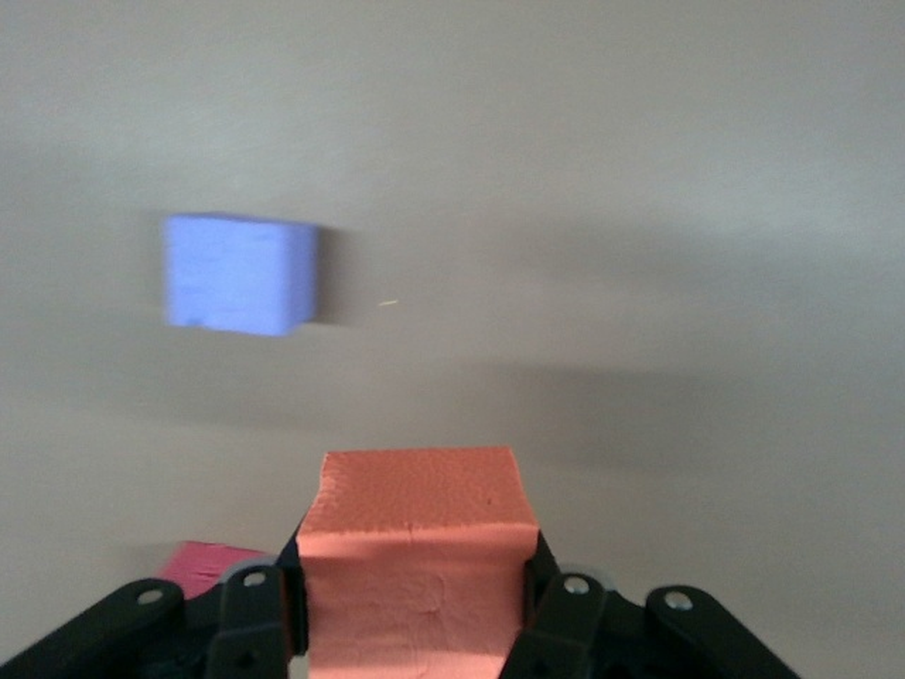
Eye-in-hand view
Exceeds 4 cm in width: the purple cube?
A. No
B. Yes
B. Yes
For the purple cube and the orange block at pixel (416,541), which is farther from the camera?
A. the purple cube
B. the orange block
A. the purple cube
